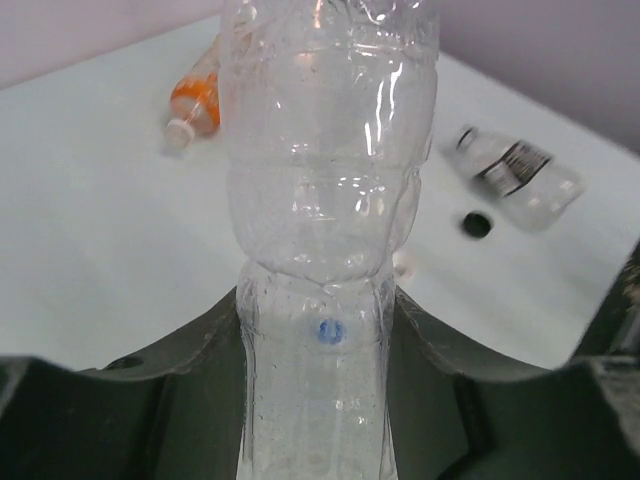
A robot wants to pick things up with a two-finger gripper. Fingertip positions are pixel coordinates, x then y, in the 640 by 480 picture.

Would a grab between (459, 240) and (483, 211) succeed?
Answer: Yes

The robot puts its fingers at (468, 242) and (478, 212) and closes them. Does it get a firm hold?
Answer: Yes

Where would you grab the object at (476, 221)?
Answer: [[455, 215], [496, 239]]

